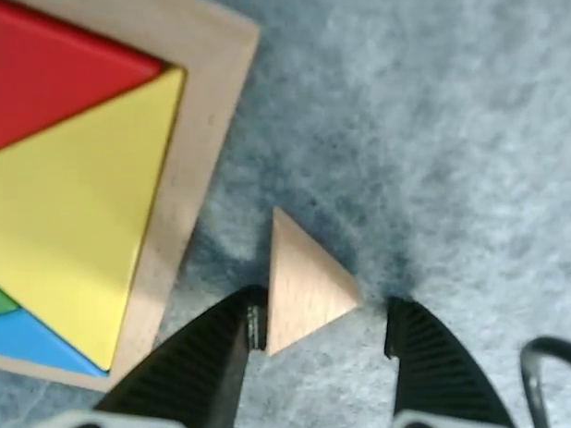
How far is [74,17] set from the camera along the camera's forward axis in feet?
0.221

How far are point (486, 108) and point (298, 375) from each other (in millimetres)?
102

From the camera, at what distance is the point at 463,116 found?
0.274ft

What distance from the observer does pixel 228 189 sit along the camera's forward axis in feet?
0.315

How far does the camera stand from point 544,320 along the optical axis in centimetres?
12.0

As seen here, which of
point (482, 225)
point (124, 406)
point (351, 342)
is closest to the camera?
point (124, 406)

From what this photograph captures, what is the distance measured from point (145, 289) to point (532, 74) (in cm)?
9.7

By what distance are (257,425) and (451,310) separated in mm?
91

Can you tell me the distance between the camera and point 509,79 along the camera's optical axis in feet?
0.258

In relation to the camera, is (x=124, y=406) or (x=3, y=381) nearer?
(x=124, y=406)

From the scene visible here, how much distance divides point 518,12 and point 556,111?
0.022m

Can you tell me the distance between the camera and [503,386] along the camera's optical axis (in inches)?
5.57

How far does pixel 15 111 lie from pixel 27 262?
0.040 meters

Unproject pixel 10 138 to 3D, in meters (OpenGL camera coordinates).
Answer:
(-0.052, 0.014, -0.080)

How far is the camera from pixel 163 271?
100 mm

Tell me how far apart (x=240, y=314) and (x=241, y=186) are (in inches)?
1.30

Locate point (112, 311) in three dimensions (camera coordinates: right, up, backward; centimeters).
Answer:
(-4.5, -2.5, -11.1)

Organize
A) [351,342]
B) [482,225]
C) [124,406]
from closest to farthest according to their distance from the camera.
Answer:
[124,406] → [482,225] → [351,342]

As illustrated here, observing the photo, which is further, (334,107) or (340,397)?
(340,397)

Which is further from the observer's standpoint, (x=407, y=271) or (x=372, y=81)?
(x=407, y=271)

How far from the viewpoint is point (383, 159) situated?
90 mm

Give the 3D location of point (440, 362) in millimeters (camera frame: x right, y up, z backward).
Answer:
(33, -31, -87)

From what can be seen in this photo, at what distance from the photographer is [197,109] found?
0.247 ft
